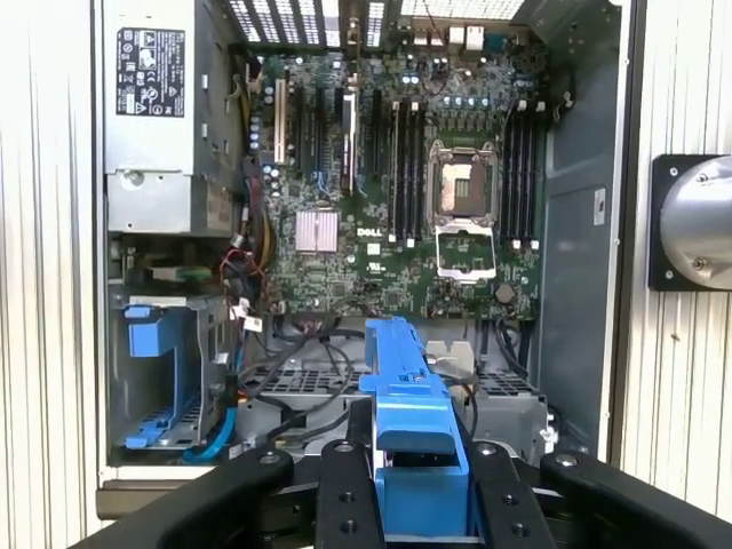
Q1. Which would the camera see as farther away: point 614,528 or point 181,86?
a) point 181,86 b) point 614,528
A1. a

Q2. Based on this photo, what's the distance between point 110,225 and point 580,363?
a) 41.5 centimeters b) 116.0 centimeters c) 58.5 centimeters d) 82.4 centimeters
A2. a

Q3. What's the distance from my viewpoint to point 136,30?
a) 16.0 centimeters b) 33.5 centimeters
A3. b

